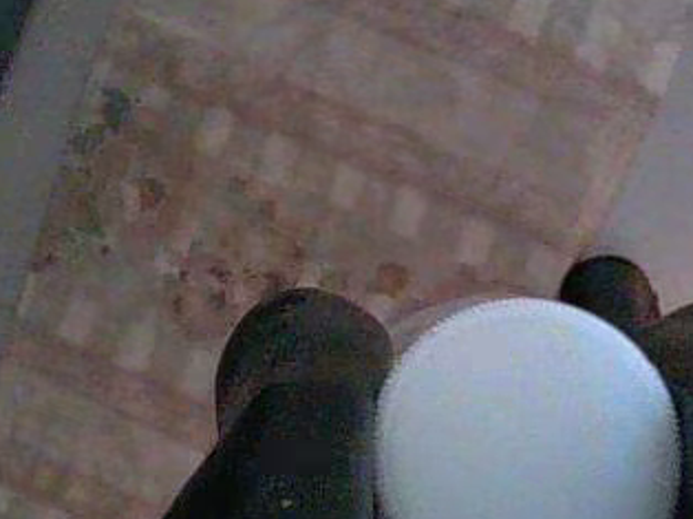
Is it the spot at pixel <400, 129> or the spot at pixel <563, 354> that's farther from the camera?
The spot at pixel <400, 129>.
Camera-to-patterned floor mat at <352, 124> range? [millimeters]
Roughly 661 mm.
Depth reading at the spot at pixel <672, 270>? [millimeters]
Roughly 624 mm.
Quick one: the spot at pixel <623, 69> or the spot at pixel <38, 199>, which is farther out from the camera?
The spot at pixel <38, 199>.
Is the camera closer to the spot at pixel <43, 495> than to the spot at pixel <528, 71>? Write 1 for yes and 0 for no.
0
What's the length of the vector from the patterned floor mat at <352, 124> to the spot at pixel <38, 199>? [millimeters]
Roughly 249 mm.
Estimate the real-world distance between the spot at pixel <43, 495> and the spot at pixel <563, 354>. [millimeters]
Roughly 736 mm.
